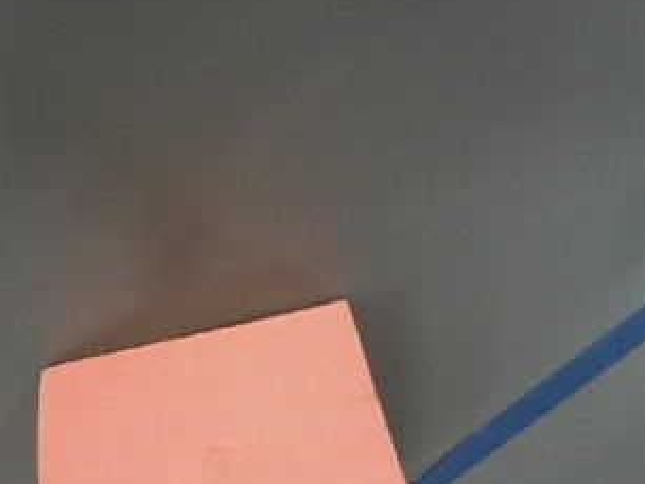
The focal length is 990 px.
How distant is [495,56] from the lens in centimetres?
16.3

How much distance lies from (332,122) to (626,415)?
11.8 cm

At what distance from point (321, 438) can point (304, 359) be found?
19 mm

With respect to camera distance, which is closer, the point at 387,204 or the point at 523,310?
the point at 387,204

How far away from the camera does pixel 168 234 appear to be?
17.5cm

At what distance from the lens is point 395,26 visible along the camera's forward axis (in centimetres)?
15.6

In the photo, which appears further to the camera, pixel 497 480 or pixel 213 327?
pixel 497 480

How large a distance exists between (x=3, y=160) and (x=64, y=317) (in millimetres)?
37

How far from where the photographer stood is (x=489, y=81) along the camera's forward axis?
0.166 m

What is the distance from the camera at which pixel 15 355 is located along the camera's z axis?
18.8 centimetres

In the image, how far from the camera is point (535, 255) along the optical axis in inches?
7.68

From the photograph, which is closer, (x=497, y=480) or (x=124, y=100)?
(x=124, y=100)

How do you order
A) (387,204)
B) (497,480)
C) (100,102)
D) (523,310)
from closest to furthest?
1. (100,102)
2. (387,204)
3. (523,310)
4. (497,480)

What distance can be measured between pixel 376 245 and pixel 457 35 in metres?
0.044

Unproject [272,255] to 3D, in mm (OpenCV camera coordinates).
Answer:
(-9, 3, 183)

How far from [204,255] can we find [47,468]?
0.046 metres

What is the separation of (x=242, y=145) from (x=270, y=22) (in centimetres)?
2.3

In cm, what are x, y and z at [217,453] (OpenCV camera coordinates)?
(-1.8, 3.6, 16.8)

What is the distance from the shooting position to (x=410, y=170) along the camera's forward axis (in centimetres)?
17.5

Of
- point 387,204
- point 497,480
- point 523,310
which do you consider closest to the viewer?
point 387,204

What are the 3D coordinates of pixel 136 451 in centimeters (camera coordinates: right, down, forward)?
(-3.2, 3.6, 17.1)

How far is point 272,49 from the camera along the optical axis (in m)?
0.155

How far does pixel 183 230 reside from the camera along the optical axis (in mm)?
175
